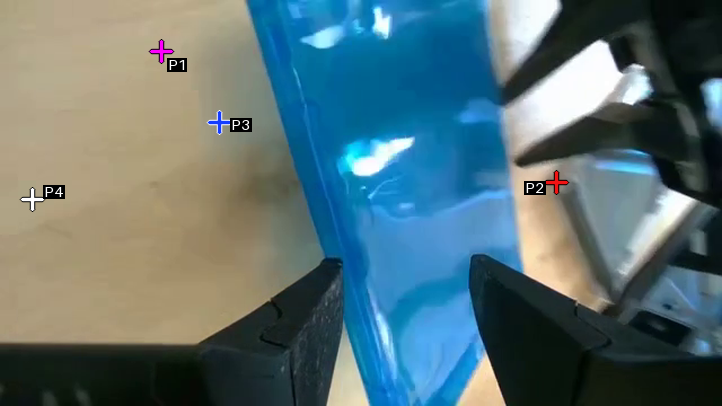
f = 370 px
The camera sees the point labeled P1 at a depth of 0.122 metres.
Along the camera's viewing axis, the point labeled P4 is 0.106 metres out.
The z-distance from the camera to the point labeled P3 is 0.135 metres.
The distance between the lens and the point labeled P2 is 0.272 metres.
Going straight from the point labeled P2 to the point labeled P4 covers 0.294 metres.
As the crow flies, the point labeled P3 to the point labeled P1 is 0.029 metres.
